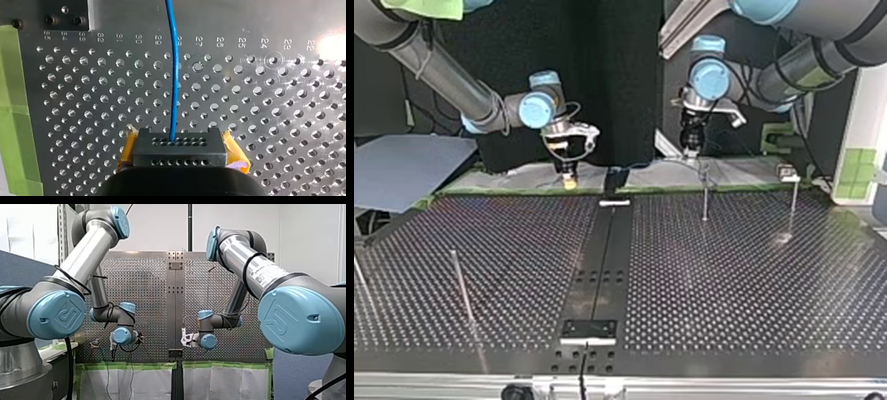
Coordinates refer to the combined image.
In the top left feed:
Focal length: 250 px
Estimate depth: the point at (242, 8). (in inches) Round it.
Estimated at 9 in.
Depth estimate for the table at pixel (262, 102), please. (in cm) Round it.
About 24 cm.
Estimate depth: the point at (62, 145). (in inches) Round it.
Close to 12 in.
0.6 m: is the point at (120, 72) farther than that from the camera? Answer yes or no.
no
